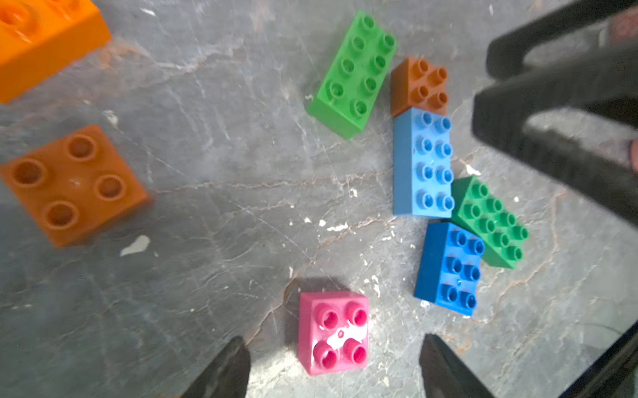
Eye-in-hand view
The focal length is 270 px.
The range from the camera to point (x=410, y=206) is 6.5 in.
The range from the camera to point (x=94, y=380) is 4.6 in.
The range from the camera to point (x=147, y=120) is 5.2 in.
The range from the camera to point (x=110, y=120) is 4.9 in.
